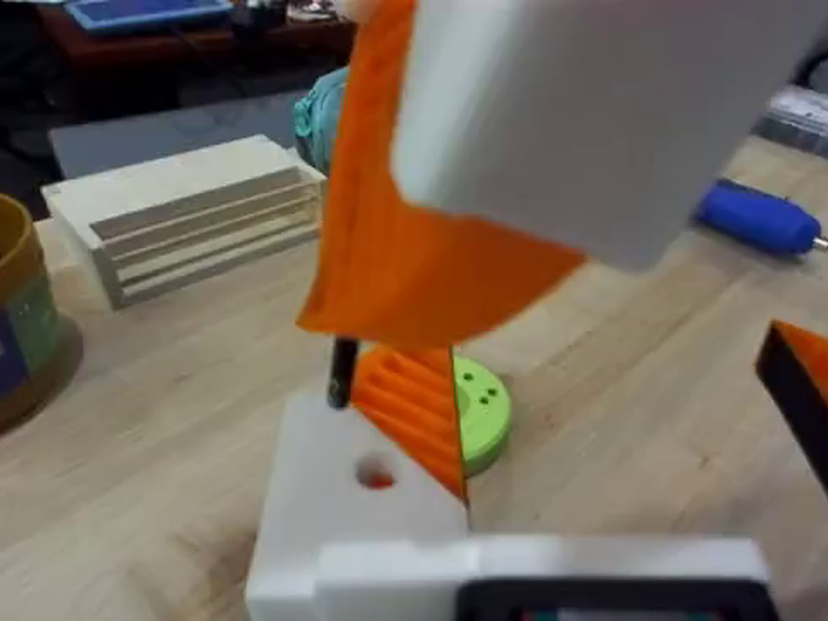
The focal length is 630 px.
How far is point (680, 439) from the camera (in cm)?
38.4
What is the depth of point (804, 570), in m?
0.32
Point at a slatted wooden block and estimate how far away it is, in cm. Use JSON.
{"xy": [169, 218], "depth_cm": 47.6}
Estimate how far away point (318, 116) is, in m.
0.59
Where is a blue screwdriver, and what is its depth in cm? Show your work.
Pixel: (747, 214)
Edge pixels: (762, 248), (784, 199)
Size in the image = √((784 - 762)² + (248 - 199)²) = 54 px
Real size ≈ 4.5 cm
Distance = focal length · real size / size in the image = 630 · 4.5 / 54 = 52.5 cm
